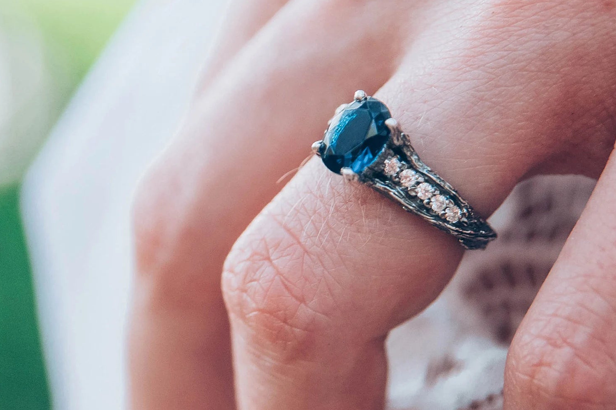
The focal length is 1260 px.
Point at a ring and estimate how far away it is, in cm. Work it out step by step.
Pixel: (396, 168)
Edges: (332, 116), (487, 243)
Apparent span = √((487 - 332)² + (243 - 116)²) = 200 px
Actual span ≈ 1.9 cm
Depth = focal length × actual span / apparent span = 1260 × 1.9 / 200 = 12.0 cm
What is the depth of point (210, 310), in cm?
14.6
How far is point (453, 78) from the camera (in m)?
0.122
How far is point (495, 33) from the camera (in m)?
0.122
